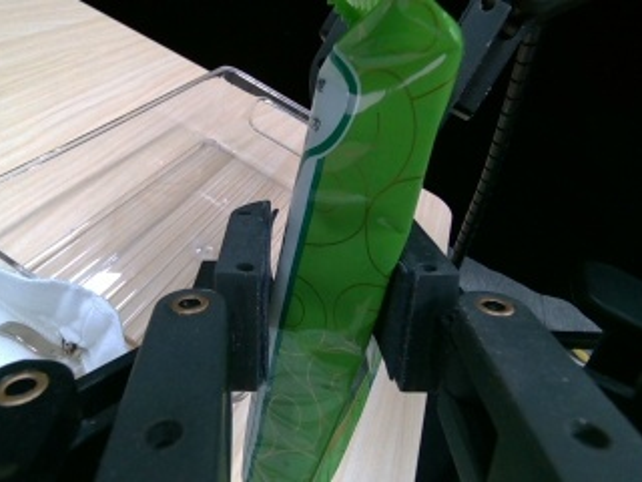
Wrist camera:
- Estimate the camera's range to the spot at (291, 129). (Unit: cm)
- 39.1cm.
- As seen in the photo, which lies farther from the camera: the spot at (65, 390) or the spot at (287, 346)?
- The spot at (287, 346).
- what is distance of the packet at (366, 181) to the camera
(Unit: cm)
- 7.9cm.
